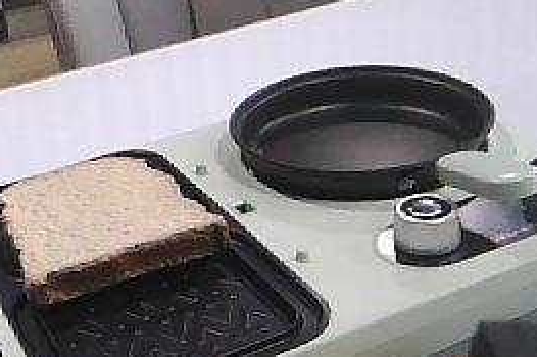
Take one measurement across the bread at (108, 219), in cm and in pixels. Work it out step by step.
Actual size ≈ 9.5 cm
Endpoints: (17, 248), (182, 196)
Size in the image = √((182 − 17)² + (248 − 196)²) = 173 px
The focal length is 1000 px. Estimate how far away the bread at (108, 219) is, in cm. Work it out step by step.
Distance from the camera = focal length × actual size / size in the image = 1000 × 9.5 / 173 = 54.9 cm
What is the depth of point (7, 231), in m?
0.55
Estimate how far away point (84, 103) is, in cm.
90.1
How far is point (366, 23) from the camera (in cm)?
102.9
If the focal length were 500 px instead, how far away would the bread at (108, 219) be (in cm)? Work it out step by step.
Distance from the camera = focal length × actual size / size in the image = 500 × 9.5 / 173 = 27.5 cm
